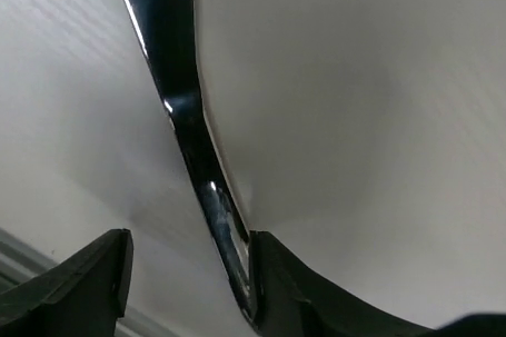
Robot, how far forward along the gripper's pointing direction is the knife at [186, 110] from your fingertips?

Around 18 mm.

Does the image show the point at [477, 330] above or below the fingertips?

Below.

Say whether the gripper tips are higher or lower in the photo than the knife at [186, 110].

Lower.

